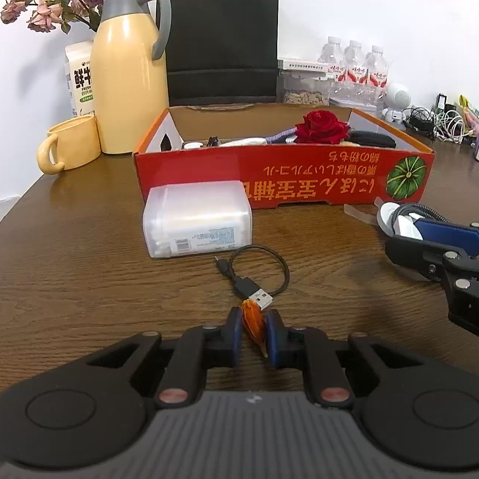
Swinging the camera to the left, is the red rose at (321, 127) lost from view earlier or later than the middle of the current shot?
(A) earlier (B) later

(A) earlier

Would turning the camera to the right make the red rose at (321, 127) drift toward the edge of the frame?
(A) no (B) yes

(A) no

